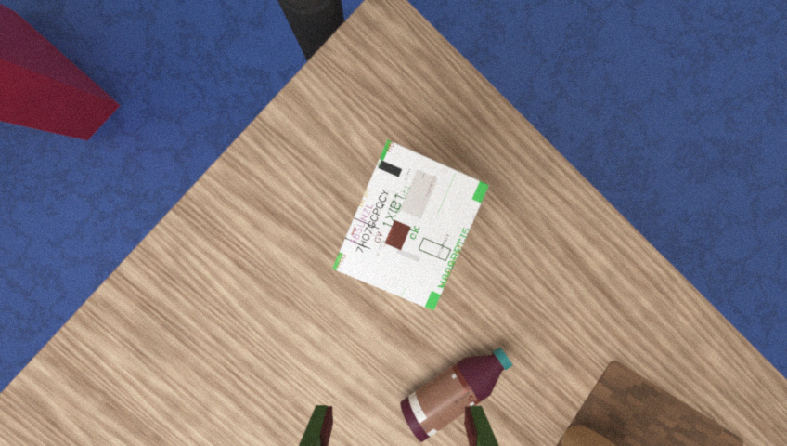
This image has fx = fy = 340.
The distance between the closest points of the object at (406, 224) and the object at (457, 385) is 0.156 m.
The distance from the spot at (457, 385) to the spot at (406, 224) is 0.300 m.
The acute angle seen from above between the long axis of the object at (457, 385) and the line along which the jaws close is 34 deg.
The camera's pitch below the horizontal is 86 deg.
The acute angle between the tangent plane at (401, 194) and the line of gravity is 90 deg.
